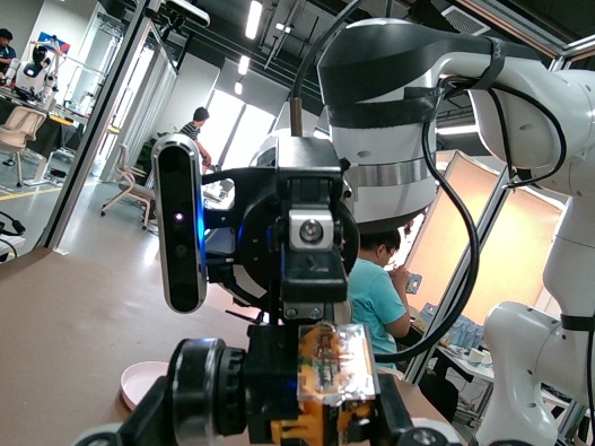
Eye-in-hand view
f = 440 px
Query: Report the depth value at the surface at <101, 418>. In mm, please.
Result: 637 millimeters.
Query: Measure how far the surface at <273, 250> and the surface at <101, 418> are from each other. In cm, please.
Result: 58.8 centimeters.
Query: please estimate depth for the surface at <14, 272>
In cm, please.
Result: 97.6 centimeters.
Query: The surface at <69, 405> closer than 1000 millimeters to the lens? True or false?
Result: True.
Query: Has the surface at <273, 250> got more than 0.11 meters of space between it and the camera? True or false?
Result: True.
